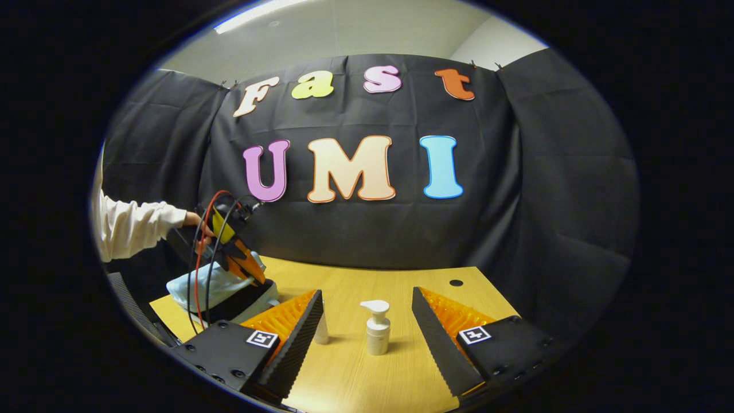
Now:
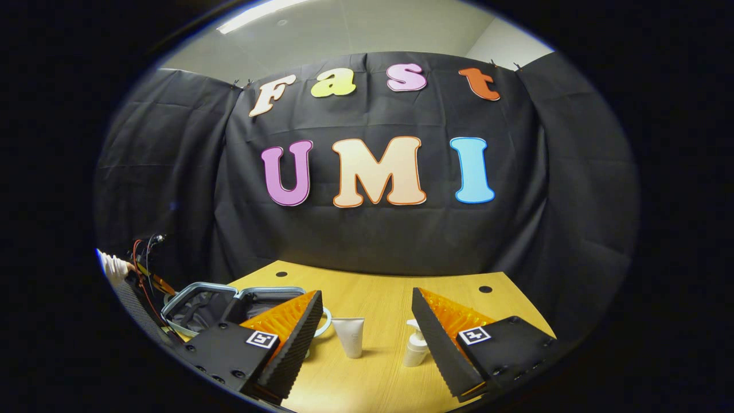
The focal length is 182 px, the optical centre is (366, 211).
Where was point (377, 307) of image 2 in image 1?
[347, 297]
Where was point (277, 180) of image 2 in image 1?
[257, 178]
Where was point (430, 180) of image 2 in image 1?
[400, 177]
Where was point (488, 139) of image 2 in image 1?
[459, 137]
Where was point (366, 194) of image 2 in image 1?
[338, 190]
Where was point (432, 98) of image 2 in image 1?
[406, 98]
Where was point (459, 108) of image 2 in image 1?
[432, 107]
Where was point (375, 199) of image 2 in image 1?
[346, 195]
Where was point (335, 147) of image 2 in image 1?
[310, 146]
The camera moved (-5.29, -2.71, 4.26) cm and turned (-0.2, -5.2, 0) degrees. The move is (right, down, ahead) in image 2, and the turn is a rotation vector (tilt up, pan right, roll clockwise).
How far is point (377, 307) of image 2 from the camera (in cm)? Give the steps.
In image 1: (347, 297)
Lens distortion: too large to triangulate
Depth ≈ 54.9 cm
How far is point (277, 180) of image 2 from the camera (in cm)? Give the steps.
In image 1: (257, 178)
Lens distortion: too large to triangulate
Depth ≈ 77.8 cm
